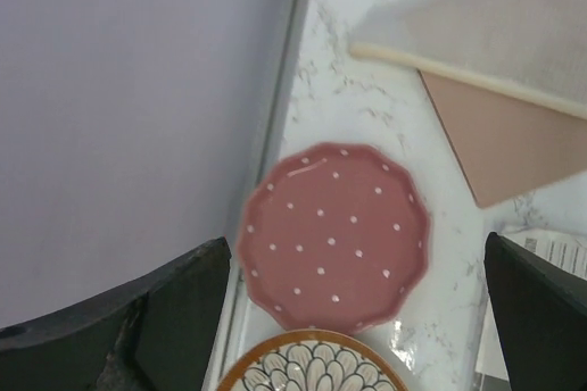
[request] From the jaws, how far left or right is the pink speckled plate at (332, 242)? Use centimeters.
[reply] 2.6 cm left, approximately.
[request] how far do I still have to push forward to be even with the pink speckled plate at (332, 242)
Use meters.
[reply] 0.166 m forward.
